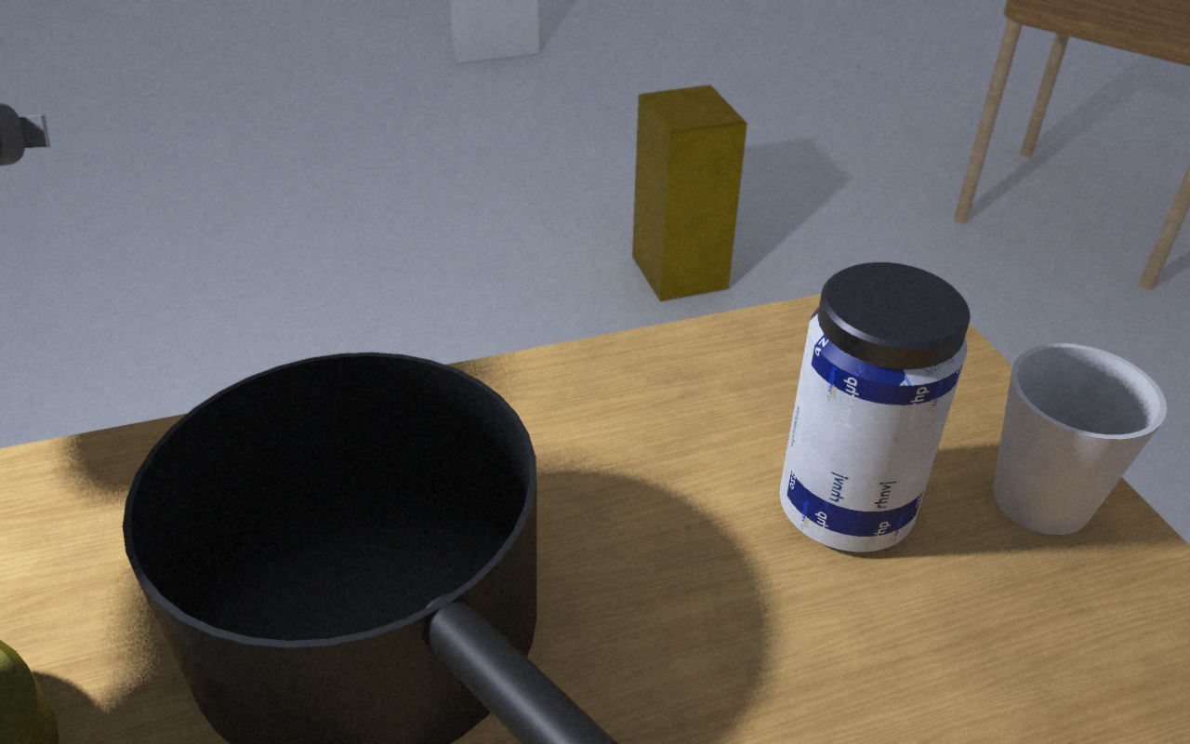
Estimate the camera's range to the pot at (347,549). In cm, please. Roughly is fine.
52
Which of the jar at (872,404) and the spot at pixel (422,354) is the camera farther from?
spot at pixel (422,354)
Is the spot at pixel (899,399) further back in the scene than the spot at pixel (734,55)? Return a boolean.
False
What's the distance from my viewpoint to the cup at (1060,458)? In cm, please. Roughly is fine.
50
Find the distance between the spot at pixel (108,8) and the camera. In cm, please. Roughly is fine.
305
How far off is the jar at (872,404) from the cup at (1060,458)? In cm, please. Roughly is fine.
11
